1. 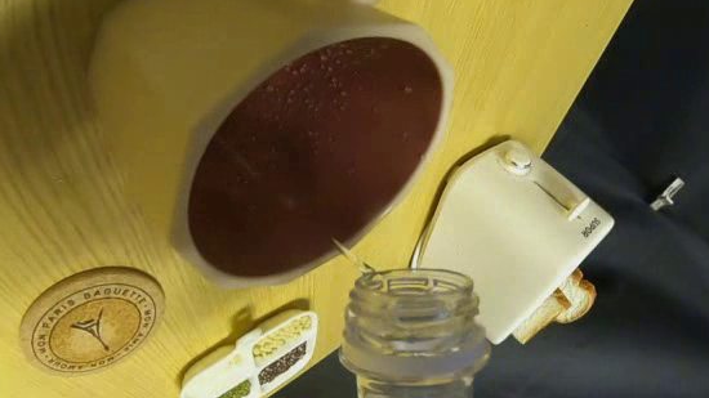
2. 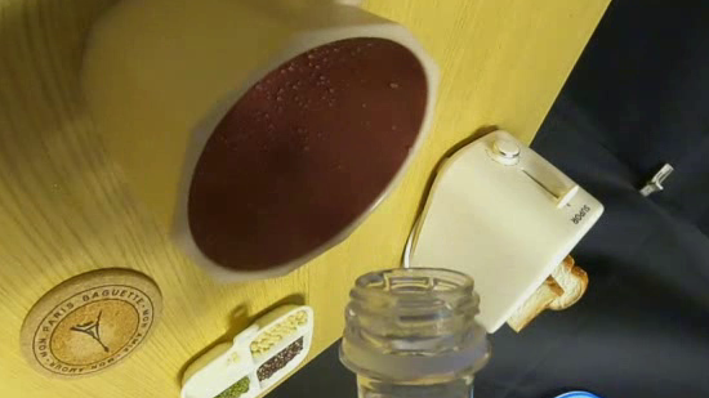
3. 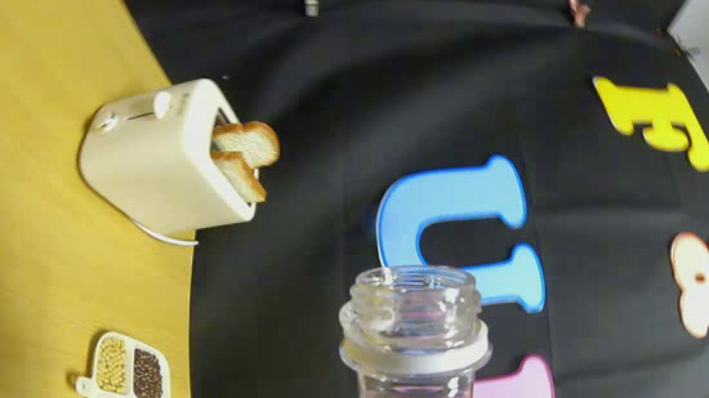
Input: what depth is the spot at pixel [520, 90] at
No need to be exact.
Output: 0.90 m
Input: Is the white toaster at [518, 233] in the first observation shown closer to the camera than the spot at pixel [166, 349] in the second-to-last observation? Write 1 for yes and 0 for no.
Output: 0
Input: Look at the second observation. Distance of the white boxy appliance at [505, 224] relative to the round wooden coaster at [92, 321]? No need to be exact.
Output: 0.34 m
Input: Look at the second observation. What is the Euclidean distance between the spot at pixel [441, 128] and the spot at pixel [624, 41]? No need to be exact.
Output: 0.85 m
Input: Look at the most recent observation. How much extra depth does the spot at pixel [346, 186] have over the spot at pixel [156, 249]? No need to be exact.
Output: 0.20 m
